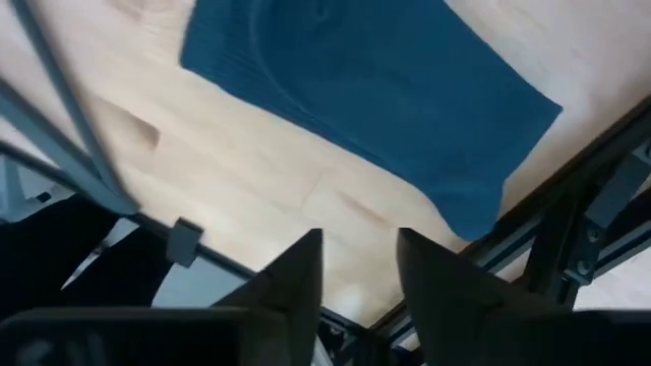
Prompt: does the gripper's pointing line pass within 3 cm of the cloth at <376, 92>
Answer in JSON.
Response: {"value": false}

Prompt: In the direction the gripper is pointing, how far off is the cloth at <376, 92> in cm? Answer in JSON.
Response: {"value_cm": 11.4}

